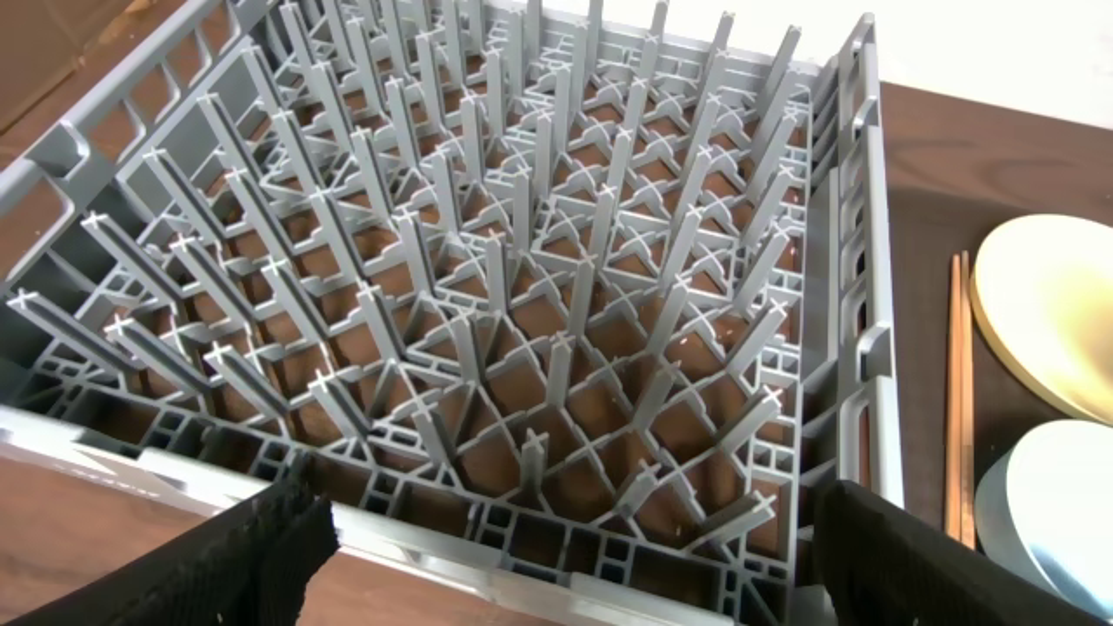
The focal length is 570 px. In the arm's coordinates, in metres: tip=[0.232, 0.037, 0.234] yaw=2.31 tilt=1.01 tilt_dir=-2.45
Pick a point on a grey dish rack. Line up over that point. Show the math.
Grey dish rack: pixel (465, 253)
Where the gripper would land: (531, 595)
Gap right in the picture ≈ -0.053 m
Gap up in the picture ≈ 0.224 m
Picture right, in the arm's axes = (cos(yaw), sin(yaw)) = (cos(2.31), sin(2.31)) = (-0.674, 0.739)
Picture up, in the arm's axes = (-sin(yaw), cos(yaw)) = (-0.739, -0.674)
Move = gap right * picture right + gap up * picture up = -0.053 * (-0.674, 0.739) + 0.224 * (-0.739, -0.674) = (-0.130, -0.190) m
Target = tip + move = (0.232, 0.037) + (-0.130, -0.190) = (0.102, -0.153) m
Length of the move = sqrt((-0.130)^2 + (-0.190)^2) = 0.230 m
Lined up already (within 0.02 m)? 0.230 >= 0.02, so no
